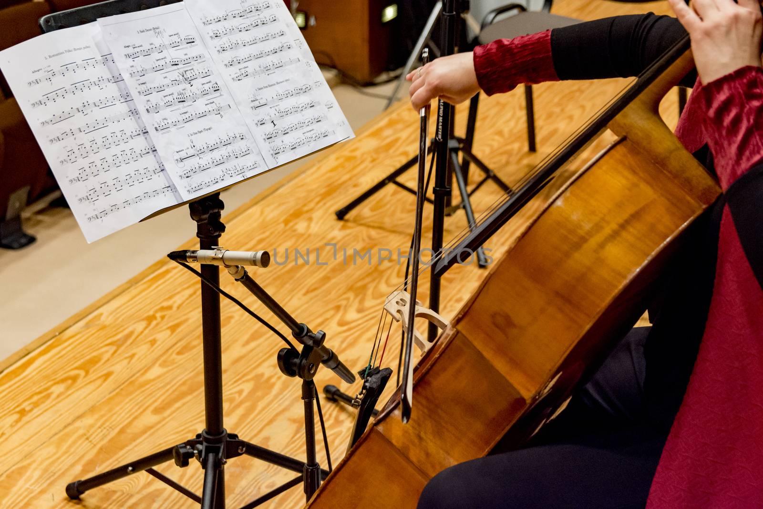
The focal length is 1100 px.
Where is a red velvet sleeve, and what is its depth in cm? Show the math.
Pixel: (514, 62)
Edges: (475, 72), (550, 53)
Apparent size = sqrt((550 - 475)**2 + (72 - 53)**2) = 77 px
Physical size ~ 12.9 cm
Depth = focal length * physical size / apparent size = 1100 * 12.9 / 77 = 184.3 cm
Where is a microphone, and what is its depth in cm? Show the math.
Pixel: (222, 257)
Edges: (167, 255), (269, 259)
Apparent size = sqrt((269 - 167)**2 + (259 - 255)**2) = 102 px
Physical size ~ 16.7 cm
Depth = focal length * physical size / apparent size = 1100 * 16.7 / 102 = 180.1 cm
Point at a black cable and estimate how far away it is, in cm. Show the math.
Pixel: (237, 303)
Edges: (173, 260), (298, 350)
Apparent size = sqrt((298 - 173)**2 + (350 - 260)**2) = 154 px
Physical size ~ 26.2 cm
Depth = focal length * physical size / apparent size = 1100 * 26.2 / 154 = 187.1 cm
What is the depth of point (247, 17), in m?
1.919
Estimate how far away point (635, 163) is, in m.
1.658
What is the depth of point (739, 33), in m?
1.474
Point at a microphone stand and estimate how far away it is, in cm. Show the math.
Pixel: (301, 368)
Edges: (246, 269), (316, 489)
Apparent size = sqrt((316 - 246)**2 + (489 - 269)**2) = 231 px
Physical size ~ 41.4 cm
Depth = focal length * physical size / apparent size = 1100 * 41.4 / 231 = 197.1 cm
